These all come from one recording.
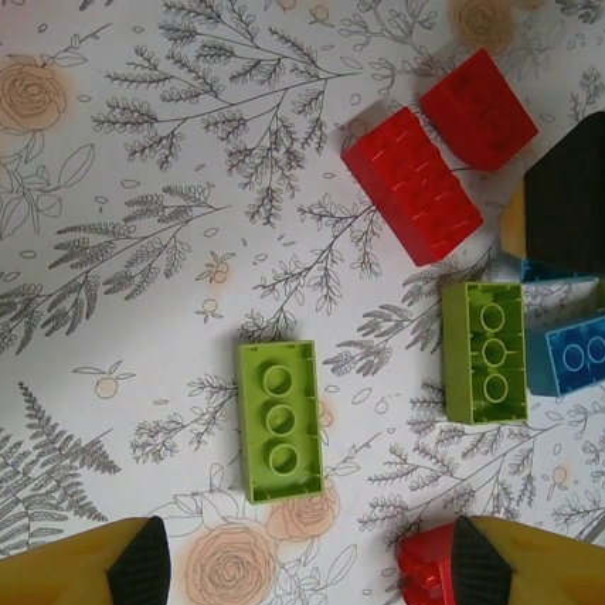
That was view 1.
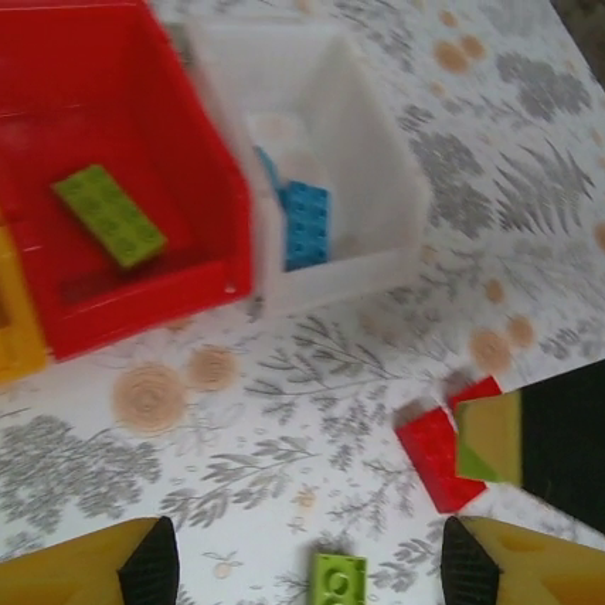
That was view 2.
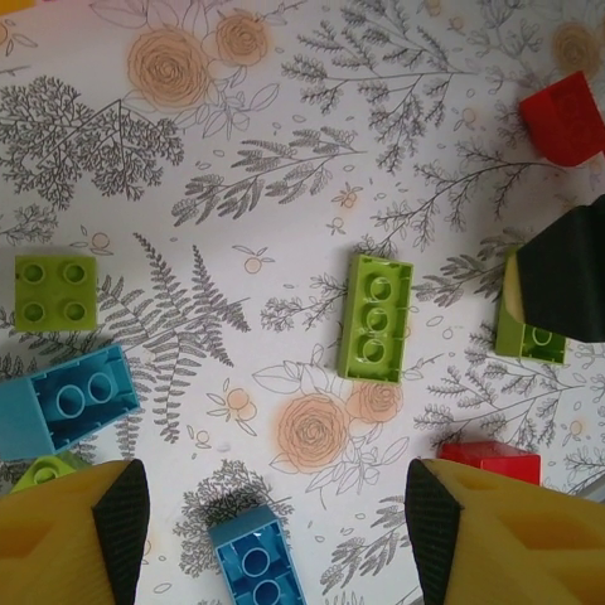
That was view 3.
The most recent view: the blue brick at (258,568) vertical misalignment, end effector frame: Down: 13.3 cm
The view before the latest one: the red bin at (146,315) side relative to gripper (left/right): Left
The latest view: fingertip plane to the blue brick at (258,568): 7.8 cm
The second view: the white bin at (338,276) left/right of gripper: Right
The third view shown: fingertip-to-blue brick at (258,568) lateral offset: Left: 0.7 cm
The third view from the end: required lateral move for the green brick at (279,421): Left
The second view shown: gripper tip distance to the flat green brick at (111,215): 27.8 cm
